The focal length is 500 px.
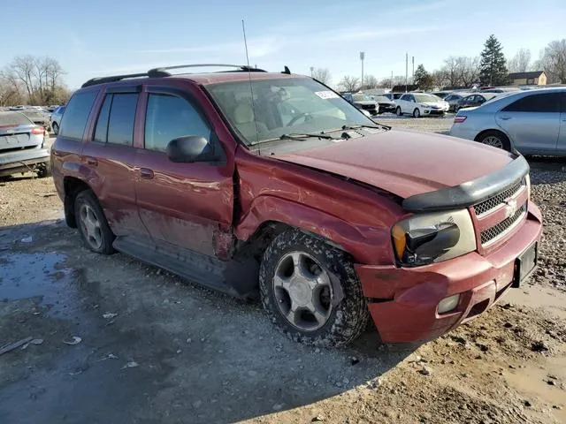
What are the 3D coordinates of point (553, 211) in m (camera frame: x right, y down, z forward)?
(3.52, -0.01, 6.46)

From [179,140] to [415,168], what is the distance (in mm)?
1612

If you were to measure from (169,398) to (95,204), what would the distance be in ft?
10.0

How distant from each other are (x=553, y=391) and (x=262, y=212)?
6.72 ft

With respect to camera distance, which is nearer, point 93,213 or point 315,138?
point 315,138

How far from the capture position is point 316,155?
3395mm

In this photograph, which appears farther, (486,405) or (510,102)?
(510,102)

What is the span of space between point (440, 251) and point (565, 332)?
4.69 feet

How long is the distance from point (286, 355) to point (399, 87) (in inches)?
2877

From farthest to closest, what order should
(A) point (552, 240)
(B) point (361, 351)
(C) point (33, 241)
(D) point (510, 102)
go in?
(D) point (510, 102)
(C) point (33, 241)
(A) point (552, 240)
(B) point (361, 351)

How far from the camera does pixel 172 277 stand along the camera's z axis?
4844 millimetres

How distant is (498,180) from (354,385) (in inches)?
61.3

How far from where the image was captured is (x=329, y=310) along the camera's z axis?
316cm

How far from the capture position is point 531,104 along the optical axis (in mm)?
9828

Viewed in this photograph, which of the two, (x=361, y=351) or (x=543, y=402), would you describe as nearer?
(x=543, y=402)

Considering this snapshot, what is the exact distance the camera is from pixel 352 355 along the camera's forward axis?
327cm

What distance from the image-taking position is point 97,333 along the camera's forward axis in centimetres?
384

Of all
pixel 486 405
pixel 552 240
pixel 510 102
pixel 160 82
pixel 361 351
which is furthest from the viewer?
pixel 510 102

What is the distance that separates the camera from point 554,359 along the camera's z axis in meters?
3.16

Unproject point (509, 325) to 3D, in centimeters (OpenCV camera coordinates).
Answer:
(164, 82, 359)

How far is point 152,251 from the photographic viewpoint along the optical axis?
460 centimetres

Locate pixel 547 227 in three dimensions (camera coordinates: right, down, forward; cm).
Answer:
(310, 18, 580)

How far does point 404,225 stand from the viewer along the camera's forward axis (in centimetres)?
274
